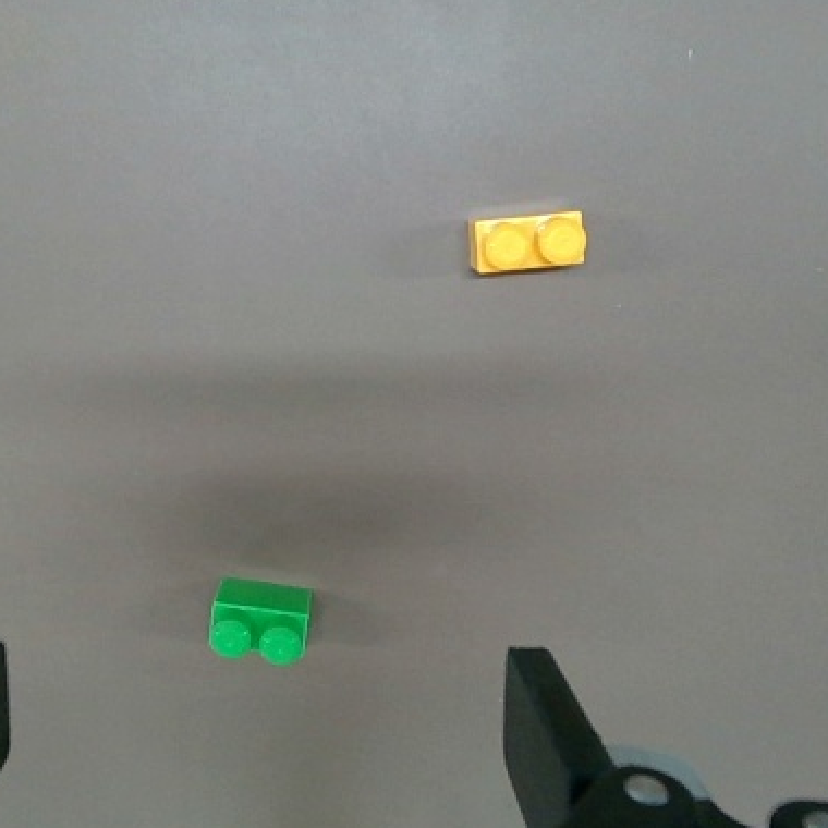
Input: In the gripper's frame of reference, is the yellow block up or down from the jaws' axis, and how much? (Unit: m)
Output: Up 0.092 m.
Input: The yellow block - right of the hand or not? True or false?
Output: True.
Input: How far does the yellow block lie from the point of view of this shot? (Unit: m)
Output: 0.485 m.
